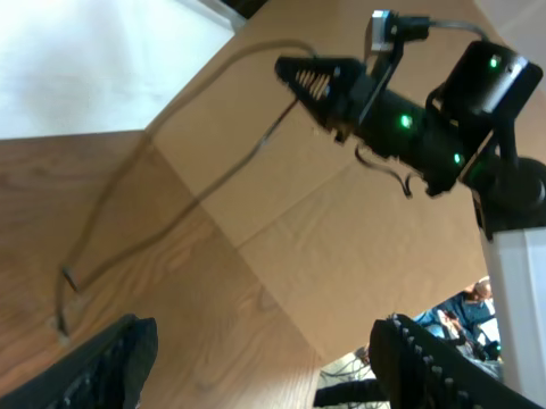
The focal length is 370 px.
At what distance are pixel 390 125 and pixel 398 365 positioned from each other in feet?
0.937

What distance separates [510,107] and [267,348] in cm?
71.5

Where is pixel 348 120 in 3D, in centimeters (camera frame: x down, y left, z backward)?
(-7.5, -6.8, -33.3)

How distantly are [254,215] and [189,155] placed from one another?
0.235m

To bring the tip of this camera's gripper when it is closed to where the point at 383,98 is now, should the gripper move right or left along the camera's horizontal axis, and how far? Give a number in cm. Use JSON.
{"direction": "right", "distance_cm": 10.4}

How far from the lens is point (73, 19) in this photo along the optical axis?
499 mm

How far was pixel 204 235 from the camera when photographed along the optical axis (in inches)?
36.45

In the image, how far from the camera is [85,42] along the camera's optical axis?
0.554 m

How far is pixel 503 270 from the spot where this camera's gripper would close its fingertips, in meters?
0.316

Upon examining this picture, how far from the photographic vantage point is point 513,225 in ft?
1.044

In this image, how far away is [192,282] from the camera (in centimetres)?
78.5

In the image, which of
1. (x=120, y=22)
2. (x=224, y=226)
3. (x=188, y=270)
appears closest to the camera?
(x=120, y=22)

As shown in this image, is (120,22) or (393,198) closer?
(120,22)

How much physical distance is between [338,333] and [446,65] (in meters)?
0.699

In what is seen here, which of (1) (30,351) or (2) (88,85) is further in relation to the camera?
(2) (88,85)

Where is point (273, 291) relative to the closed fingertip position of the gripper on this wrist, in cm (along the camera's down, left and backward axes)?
(20.4, -0.4, -91.6)

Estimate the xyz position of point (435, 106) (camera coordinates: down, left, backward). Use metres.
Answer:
(-0.099, -0.163, -0.374)

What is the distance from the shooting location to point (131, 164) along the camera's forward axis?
864mm

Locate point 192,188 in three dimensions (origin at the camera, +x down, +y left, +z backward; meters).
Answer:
(-0.045, 0.217, -0.997)

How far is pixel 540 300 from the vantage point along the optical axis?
32.4cm

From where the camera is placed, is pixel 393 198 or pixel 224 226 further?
pixel 224 226

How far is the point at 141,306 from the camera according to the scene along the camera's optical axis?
63.9cm

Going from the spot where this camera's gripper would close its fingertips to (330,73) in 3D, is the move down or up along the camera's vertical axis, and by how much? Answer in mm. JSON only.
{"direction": "up", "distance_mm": 158}

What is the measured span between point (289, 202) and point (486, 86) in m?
0.646

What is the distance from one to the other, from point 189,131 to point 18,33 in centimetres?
51.5

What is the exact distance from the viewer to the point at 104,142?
83.2 cm

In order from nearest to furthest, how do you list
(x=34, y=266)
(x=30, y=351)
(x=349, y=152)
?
(x=30, y=351)
(x=34, y=266)
(x=349, y=152)
